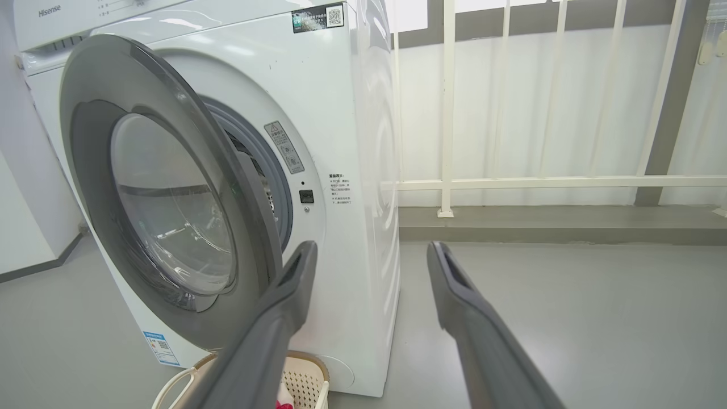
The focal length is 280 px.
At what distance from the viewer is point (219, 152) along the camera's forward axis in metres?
0.281

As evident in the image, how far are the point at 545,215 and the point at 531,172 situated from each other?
0.211 metres

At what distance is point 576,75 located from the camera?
110.6cm

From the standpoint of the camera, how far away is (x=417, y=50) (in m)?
1.213

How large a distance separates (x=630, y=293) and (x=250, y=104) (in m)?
1.190

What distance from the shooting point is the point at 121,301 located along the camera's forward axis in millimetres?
1087

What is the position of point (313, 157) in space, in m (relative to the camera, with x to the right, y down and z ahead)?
(-0.071, -0.105, 0.414)

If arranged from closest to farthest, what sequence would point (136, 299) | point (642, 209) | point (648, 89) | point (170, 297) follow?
1. point (170, 297)
2. point (136, 299)
3. point (648, 89)
4. point (642, 209)

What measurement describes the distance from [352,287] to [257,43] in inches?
15.57

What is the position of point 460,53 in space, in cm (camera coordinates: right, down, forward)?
(43.7, -76.1, 119.4)

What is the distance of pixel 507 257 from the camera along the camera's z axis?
1.128 m

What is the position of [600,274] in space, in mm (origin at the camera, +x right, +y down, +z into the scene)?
(851, 167, 959)

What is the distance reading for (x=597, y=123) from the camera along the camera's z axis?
1150mm

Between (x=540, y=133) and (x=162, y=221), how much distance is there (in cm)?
144.8

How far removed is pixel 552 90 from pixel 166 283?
148.2 centimetres

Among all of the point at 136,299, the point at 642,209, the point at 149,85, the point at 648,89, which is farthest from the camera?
the point at 642,209

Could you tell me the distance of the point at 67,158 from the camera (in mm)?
476

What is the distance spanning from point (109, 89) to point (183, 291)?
1.178ft

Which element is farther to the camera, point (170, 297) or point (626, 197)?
point (626, 197)

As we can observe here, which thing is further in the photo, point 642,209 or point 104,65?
point 642,209

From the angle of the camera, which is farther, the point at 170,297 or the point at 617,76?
the point at 617,76

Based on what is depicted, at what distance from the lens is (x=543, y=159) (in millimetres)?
1224

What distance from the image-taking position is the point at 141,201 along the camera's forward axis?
1.768 feet
